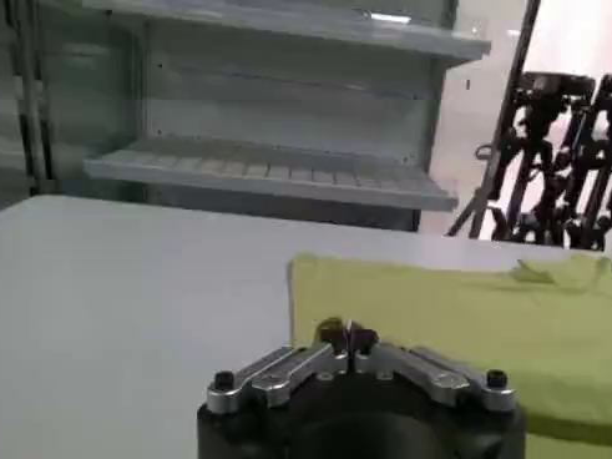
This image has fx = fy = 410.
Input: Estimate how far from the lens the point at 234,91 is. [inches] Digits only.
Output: 50
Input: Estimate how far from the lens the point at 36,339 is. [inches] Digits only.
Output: 12
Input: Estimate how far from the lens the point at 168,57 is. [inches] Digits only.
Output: 49
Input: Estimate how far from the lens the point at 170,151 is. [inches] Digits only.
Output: 46
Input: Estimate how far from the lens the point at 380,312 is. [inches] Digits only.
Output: 15
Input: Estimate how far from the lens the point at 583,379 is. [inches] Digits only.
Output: 12
